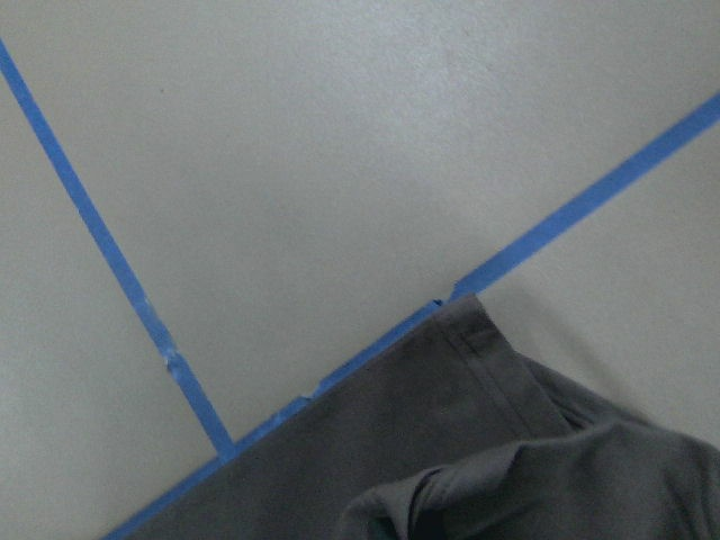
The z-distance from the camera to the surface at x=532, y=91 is 0.243 metres.
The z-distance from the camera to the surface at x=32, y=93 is 0.314 metres.
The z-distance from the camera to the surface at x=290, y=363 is 0.255 metres.
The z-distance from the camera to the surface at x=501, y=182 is 0.238 metres.
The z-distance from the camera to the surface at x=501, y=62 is 0.248 metres.
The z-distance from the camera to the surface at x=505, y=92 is 0.245 metres.
